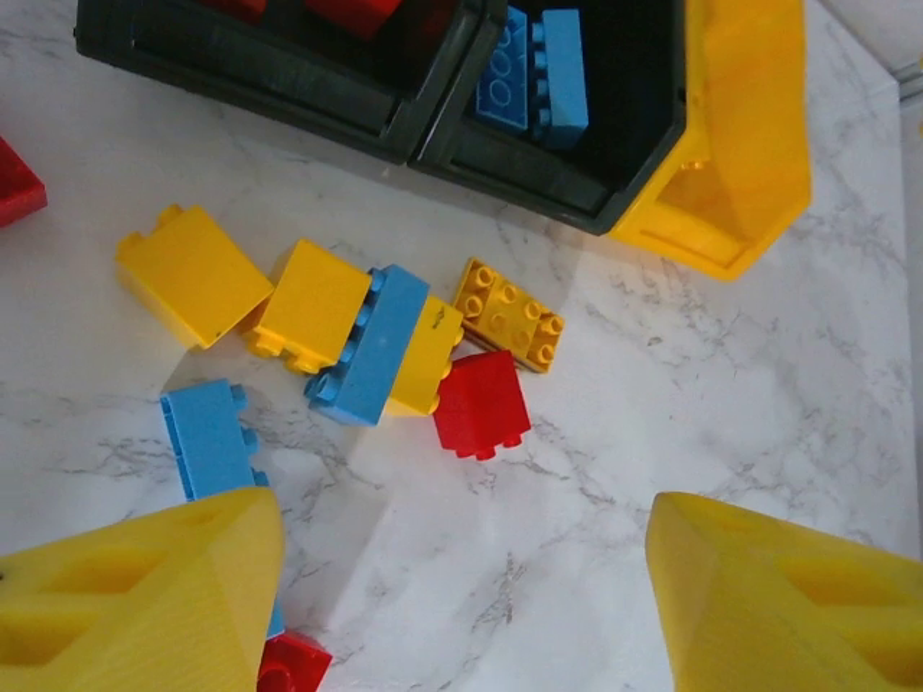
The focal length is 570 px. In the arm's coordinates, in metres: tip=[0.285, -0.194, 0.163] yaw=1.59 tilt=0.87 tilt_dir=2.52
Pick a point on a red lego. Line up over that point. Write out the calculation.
Red lego: pixel (482, 414)
Where the gripper would land: (263, 470)
Gap right in the image ≈ 0.090 m
Gap up in the image ≈ 0.021 m
Image right, in the arm's axes = (cos(yaw), sin(yaw)) = (cos(1.59), sin(1.59)) = (-0.019, 1.000)
Image up, in the arm's axes = (-sin(yaw), cos(yaw)) = (-1.000, -0.019)
Move = gap right · image right + gap up · image up = 0.090 · (-0.019, 1.000) + 0.021 · (-1.000, -0.019) = (-0.023, 0.090) m
New position = tip + move = (0.285, -0.194) + (-0.023, 0.090) = (0.262, -0.104) m
Distance to move = √((-0.023)² + 0.090²) = 0.093 m
Lined up before the move (within 0.02 m)? 0.093 ≥ 0.02, so no
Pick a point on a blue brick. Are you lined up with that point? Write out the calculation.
Blue brick: pixel (558, 80)
Where the gripper would land: (263, 470)
Gap right in the image ≈ 0.135 m
Gap up in the image ≈ 0.193 m
Image right, in the arm's axes = (cos(yaw), sin(yaw)) = (cos(1.59), sin(1.59)) = (-0.019, 1.000)
Image up, in the arm's axes = (-sin(yaw), cos(yaw)) = (-1.000, -0.019)
Move = gap right · image right + gap up · image up = 0.135 · (-0.019, 1.000) + 0.193 · (-1.000, -0.019) = (-0.196, 0.131) m
New position = tip + move = (0.285, -0.194) + (-0.196, 0.131) = (0.089, -0.063) m
Distance to move = √((-0.196)² + 0.131²) = 0.236 m
Lined up (within 0.02 m)? 0.236 ≥ 0.02, so no
